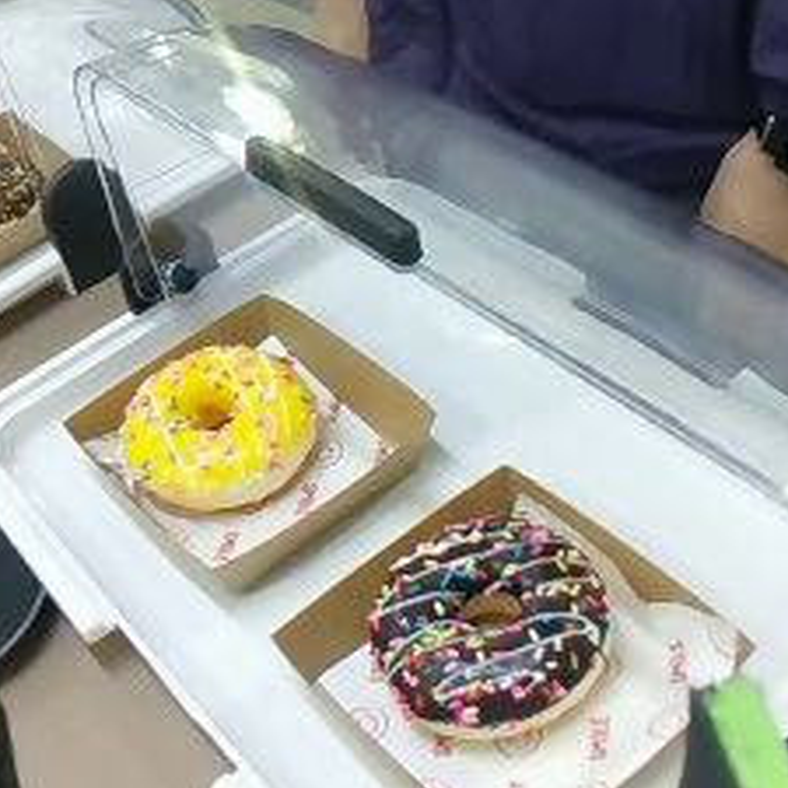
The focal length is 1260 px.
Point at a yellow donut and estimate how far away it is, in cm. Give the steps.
Location: (215, 432)
Edges: (124, 429), (313, 429)
Span in pixels = 313 − 124 = 189 px
Physical span ≈ 9.1 cm
Depth = focal length × physical span ÷ span in pixels = 1260 × 9.1 ÷ 189 = 60.7 cm
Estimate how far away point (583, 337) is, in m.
0.421
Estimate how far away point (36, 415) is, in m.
0.647
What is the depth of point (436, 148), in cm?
50.9
